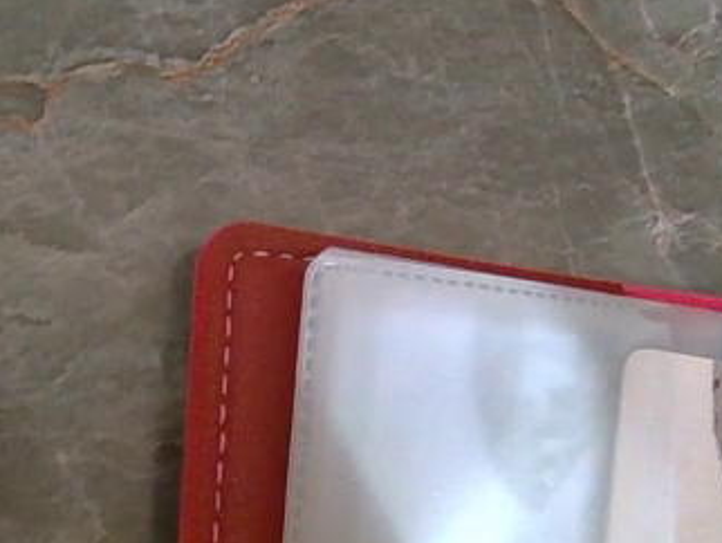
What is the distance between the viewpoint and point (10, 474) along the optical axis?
0.09m

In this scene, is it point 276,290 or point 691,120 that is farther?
point 691,120

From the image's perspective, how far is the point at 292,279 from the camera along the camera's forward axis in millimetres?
99

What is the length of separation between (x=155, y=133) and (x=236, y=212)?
0.01 meters

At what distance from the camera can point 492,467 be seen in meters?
0.10

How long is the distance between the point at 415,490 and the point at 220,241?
0.04 m

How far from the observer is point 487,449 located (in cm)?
10.2

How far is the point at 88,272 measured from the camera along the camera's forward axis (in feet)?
0.30

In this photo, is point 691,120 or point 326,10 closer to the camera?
point 326,10

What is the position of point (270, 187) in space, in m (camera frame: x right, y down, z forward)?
(-0.011, -0.010, 0.102)

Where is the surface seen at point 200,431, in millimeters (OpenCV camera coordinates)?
(-17, 17, 92)

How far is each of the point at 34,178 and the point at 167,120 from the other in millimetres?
16

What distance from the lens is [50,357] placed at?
0.09 metres

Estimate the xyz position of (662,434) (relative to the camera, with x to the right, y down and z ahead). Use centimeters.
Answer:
(3.8, 2.1, 11.1)

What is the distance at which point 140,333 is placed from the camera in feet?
0.31

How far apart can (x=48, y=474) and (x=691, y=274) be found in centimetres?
9.1

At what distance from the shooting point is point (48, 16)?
0.309 feet

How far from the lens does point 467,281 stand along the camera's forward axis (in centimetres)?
10.5

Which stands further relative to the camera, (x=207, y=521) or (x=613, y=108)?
(x=613, y=108)

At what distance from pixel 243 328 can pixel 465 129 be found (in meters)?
0.04
